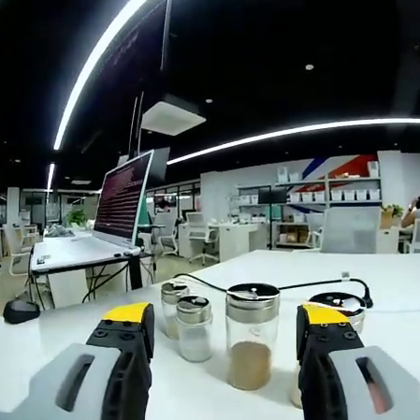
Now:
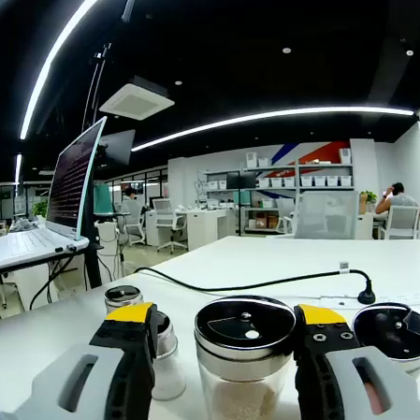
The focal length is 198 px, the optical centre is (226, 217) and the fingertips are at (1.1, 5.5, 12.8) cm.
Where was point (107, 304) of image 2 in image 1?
[164, 294]
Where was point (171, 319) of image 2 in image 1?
[210, 301]
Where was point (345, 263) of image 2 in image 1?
[346, 272]
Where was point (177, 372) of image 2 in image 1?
[209, 340]
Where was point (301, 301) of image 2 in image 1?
[307, 303]
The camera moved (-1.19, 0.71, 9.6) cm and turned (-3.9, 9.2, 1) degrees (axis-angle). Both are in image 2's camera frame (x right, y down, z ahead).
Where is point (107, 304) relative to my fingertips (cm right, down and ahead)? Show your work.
In image 1: (164, 294)
Lens distortion: too large to triangulate
Estimated depth ~ 16.7 cm
Right of the camera ~ -12.7 cm
Down from the camera ~ 9.2 cm
From the fingertips = (right, down, depth) - fingertips = (-12.7, 9.2, 16.7) - (1.1, 5.5, 12.8) = (-13.8, 3.7, 3.9) cm
Between the fingers? no
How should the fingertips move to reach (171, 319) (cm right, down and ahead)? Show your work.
In image 1: (210, 301)
Lens distortion: too large to triangulate
Estimated depth ~ 28.1 cm
Right of the camera ~ -8.9 cm
Down from the camera ~ 16.5 cm
From the fingertips = (right, down, depth) - fingertips = (-8.9, 16.5, 28.1) - (1.1, 5.5, 12.8) = (-10.0, 11.0, 15.3) cm
Between the fingers? no
